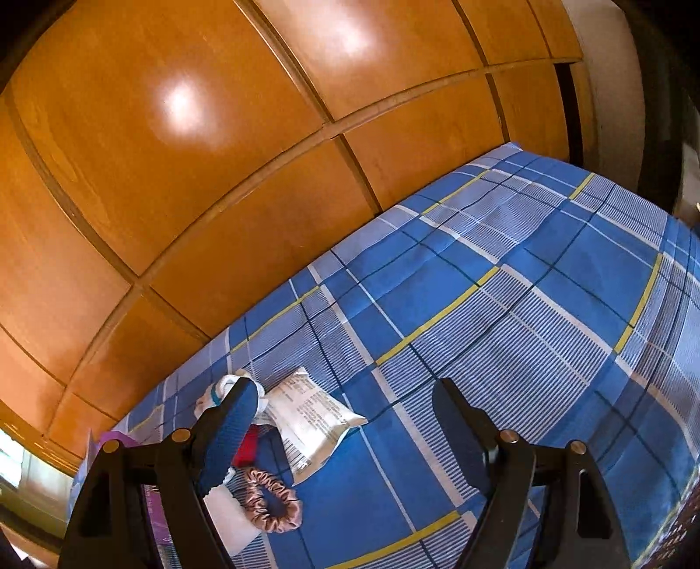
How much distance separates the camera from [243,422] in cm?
9.6

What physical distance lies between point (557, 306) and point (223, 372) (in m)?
0.420

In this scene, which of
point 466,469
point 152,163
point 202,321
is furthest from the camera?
point 202,321

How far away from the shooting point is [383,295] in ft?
1.014

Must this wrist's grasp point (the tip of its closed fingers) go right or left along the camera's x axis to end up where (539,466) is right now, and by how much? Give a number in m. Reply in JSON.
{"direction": "right", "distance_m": 0.060}

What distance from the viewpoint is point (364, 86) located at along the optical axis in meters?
0.314

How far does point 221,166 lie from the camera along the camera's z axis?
0.315 m

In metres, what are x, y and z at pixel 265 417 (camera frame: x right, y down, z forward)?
(-0.075, 0.107, 0.234)

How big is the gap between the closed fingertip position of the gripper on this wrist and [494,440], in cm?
7.7

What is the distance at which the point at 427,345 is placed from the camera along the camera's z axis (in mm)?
243

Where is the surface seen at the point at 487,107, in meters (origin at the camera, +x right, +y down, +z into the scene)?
(0.303, -0.416, 0.391)

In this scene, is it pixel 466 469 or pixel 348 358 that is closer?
pixel 466 469

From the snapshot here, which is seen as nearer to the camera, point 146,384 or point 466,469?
point 466,469

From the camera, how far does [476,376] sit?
0.660 feet

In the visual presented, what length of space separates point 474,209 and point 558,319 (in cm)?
20.3

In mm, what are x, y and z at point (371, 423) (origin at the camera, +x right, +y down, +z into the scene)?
(24, 104, 220)

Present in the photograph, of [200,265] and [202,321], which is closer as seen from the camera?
[200,265]

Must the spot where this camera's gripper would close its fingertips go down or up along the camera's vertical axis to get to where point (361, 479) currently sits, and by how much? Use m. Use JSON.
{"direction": "down", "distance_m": 0.107}

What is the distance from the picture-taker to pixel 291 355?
31.8 centimetres

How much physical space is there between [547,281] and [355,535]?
0.951 ft

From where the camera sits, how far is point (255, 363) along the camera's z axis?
0.337m

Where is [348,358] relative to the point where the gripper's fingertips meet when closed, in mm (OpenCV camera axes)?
(4, 19, 148)

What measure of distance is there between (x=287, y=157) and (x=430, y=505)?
0.439 m

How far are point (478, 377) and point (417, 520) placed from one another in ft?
0.416

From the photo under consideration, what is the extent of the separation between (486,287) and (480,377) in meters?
0.098

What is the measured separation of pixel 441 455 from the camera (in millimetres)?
174

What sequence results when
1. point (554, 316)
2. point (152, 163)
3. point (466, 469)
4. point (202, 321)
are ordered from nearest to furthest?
point (466, 469), point (554, 316), point (152, 163), point (202, 321)
